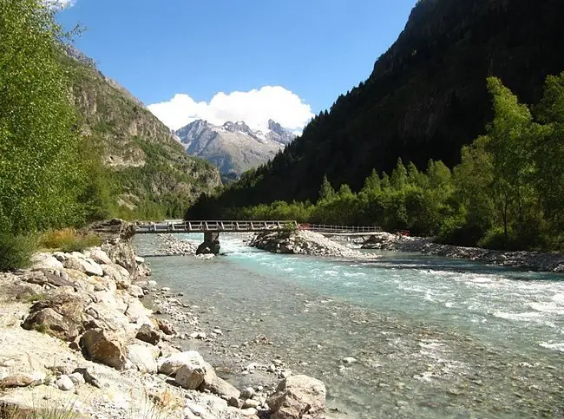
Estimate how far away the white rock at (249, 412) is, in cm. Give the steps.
Edge pixels: (240, 412), (257, 412)
Physical span ≈ 30.0 cm
Span in the image = 257 - 240 = 17 px
Focal length ≈ 430 px
Depth = focal length × physical span / span in the image = 430 × 30.0 / 17 = 758.8 cm
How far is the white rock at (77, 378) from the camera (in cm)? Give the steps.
Edge pixels: (69, 378), (83, 378)
Physical span ≈ 21.5 cm
Span in the image = 83 - 69 = 14 px
Depth = focal length × physical span / span in the image = 430 × 21.5 / 14 = 660.4 cm
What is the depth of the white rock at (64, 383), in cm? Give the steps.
Edge pixels: (55, 383), (73, 383)
Physical span ≈ 26.2 cm
Span in the image = 73 - 55 = 18 px
Depth = focal length × physical span / span in the image = 430 × 26.2 / 18 = 625.9 cm
